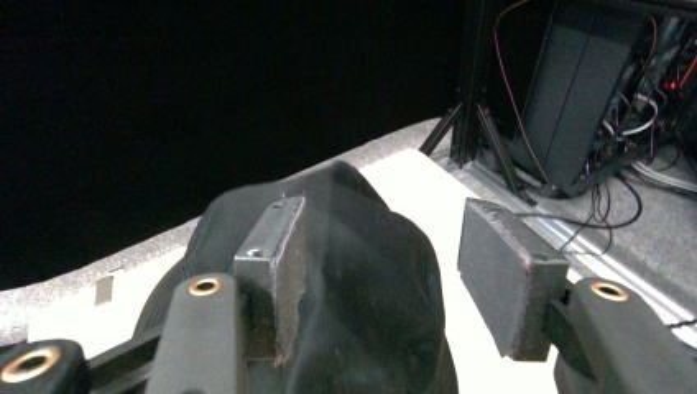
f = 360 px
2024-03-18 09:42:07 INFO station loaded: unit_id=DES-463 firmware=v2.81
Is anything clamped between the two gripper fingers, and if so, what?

No, nothing is clamped between them

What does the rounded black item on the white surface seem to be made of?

Fabric

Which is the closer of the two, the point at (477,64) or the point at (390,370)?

The point at (390,370).

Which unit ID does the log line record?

DES-463

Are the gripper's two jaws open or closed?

Open

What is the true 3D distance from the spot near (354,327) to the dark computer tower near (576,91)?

1291 mm.

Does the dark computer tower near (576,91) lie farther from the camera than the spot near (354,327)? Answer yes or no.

Yes.

